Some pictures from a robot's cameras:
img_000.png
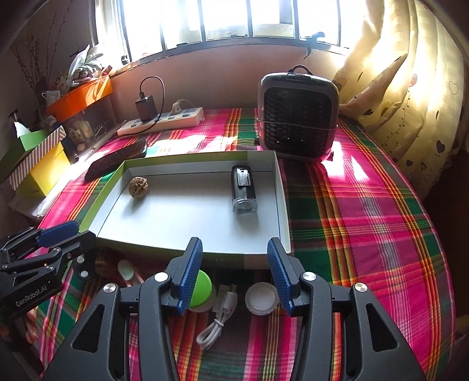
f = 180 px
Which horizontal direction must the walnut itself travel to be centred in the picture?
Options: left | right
right
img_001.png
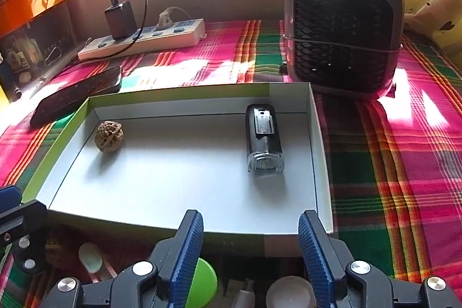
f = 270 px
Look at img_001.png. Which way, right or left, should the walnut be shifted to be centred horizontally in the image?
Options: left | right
right
